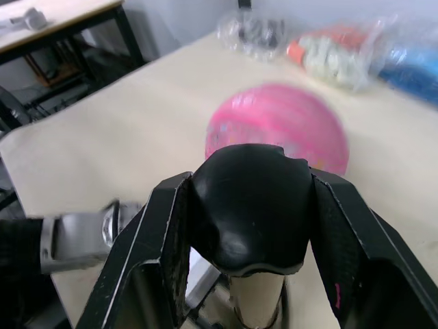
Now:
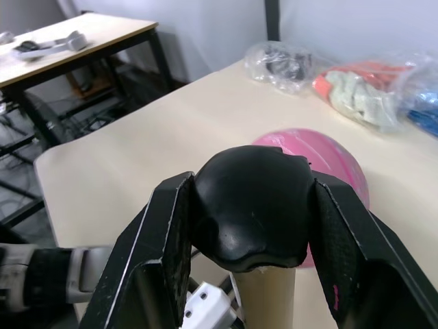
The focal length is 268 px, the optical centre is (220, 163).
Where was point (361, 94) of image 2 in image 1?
[333, 57]
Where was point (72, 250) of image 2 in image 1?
[42, 219]
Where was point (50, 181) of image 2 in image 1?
[17, 164]
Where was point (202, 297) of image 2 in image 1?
hidden
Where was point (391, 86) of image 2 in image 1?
[363, 47]
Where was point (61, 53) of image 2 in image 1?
[19, 33]
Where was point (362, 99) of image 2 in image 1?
[335, 61]
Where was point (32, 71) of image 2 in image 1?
out of view
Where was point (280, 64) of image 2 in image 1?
[253, 33]
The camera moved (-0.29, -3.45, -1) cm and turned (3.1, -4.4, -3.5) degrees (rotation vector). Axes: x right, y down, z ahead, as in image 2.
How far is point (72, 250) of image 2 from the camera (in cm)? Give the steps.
Same point in image 1: (42, 219)
Lens distortion: small
With the camera's turn undone = (42, 219) rotated by (-3.1, 4.4, 3.5) degrees = (65, 221)
Disparity in y = 221 − 250 = -29 px
Pixels from centre = 221 − 163 = 58 px
Depth = (focal length × move down − pixels from centre × move ahead) / disparity = (268 × (-3.45) − 58 × (-1)) / (-29) = (-924.6 − (-58)) / (-29) = -866.6 / (-29) = 29.9 cm
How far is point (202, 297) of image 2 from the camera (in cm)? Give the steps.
Same point in image 1: hidden, so can't triangulate
Estimated depth ≈ 25.5 cm
